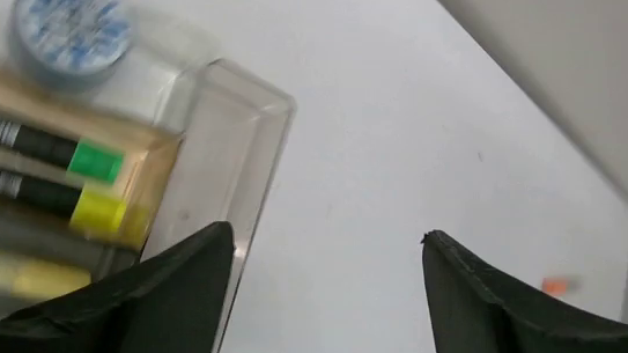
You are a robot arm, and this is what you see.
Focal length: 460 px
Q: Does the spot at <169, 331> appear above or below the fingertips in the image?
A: below
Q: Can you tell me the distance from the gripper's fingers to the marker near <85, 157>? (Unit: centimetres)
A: 25.2cm
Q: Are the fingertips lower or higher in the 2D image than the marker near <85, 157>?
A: lower
